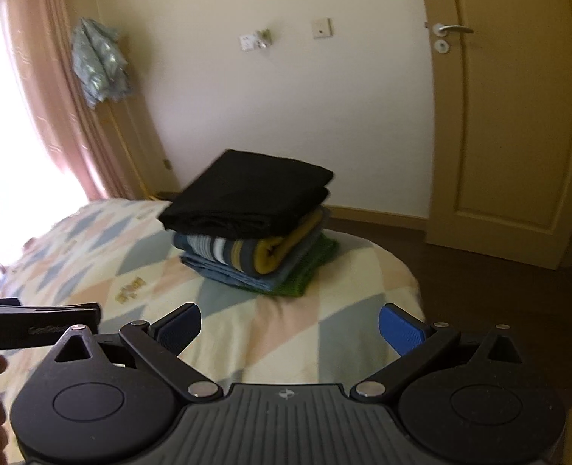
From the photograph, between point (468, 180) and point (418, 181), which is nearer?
point (468, 180)

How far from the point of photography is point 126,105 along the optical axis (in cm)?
169.9

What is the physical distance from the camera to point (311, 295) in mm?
458

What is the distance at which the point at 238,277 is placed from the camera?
18.88 inches

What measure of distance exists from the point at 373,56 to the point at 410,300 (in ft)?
3.375

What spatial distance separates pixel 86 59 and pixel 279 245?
1711mm

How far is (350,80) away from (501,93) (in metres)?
0.655

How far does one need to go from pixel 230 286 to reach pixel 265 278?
0.099 meters

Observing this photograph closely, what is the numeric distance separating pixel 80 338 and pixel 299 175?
0.425m

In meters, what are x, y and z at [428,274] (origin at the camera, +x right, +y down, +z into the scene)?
(0.611, 0.177, 1.102)

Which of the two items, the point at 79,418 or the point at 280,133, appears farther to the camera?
the point at 280,133

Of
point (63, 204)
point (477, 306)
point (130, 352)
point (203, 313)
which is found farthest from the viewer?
point (63, 204)

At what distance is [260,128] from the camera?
1467 mm

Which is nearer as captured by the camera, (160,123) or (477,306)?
(477,306)

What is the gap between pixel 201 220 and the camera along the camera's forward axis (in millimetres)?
461

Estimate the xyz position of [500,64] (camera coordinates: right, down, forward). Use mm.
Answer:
(753, -610, 655)

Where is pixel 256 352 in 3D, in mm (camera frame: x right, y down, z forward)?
(-45, 179, 398)

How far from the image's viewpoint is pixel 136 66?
150.2cm

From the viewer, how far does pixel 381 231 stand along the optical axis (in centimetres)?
139.5

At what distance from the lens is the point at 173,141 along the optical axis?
5.870 ft

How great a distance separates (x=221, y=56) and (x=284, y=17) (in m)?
0.413

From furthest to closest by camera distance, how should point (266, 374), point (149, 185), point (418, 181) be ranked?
point (149, 185) > point (418, 181) > point (266, 374)

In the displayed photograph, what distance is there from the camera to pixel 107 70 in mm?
1221
